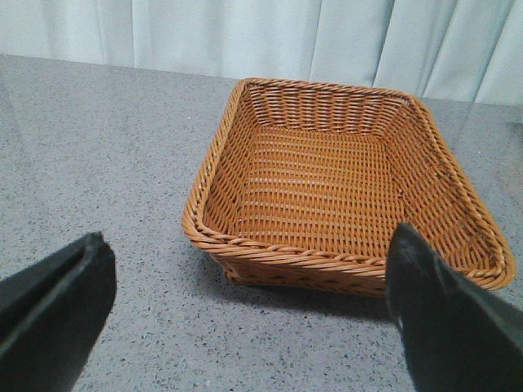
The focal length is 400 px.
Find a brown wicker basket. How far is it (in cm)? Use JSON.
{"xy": [313, 171], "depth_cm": 46.3}
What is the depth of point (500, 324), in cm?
6.7
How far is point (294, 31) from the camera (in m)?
0.68
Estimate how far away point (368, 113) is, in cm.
54.0
